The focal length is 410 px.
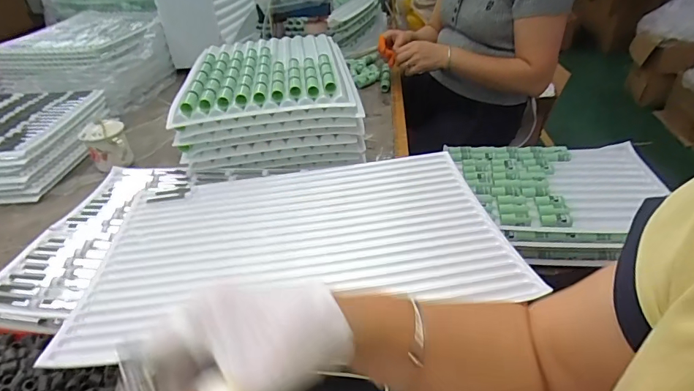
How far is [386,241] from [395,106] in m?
0.562

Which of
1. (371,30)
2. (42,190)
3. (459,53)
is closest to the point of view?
(42,190)

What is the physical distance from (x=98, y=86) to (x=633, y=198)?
1.304 m

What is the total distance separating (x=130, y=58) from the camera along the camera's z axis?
1093 mm

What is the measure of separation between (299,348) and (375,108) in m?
0.911

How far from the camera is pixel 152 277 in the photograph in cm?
48.5

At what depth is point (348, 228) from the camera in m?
0.546

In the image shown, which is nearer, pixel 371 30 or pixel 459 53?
pixel 459 53

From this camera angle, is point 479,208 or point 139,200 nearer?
point 479,208

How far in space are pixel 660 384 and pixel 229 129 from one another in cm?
62.0

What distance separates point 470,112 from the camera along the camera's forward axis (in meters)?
1.138

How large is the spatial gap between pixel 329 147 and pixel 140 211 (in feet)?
1.030

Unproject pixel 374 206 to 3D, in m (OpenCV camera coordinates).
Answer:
(0.039, 0.016, 0.582)

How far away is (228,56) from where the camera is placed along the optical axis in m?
0.861

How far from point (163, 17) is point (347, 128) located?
905 mm

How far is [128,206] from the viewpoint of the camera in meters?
0.627

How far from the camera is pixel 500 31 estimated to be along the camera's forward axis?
1.011 m

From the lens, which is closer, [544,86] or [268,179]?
[268,179]

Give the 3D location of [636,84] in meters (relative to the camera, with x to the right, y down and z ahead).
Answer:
(1.689, -0.646, 2.392)

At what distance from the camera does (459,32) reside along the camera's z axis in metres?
1.124

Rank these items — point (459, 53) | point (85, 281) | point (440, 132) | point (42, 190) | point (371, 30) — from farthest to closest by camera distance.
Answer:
point (371, 30) → point (440, 132) → point (459, 53) → point (42, 190) → point (85, 281)

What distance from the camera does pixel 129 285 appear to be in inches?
18.73

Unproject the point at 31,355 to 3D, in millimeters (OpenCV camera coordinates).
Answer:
(-342, 173, 445)
